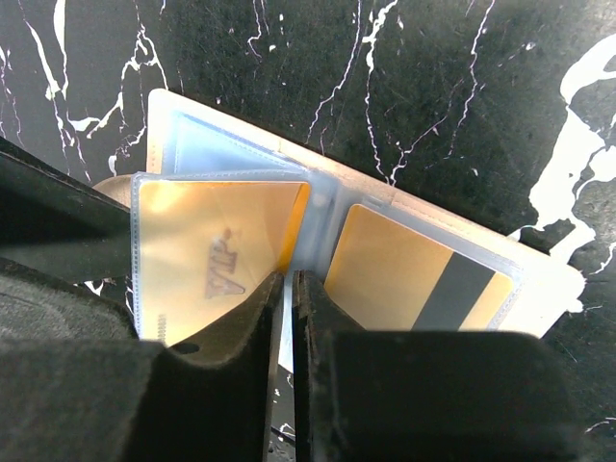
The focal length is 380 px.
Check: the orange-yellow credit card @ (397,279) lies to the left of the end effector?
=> no
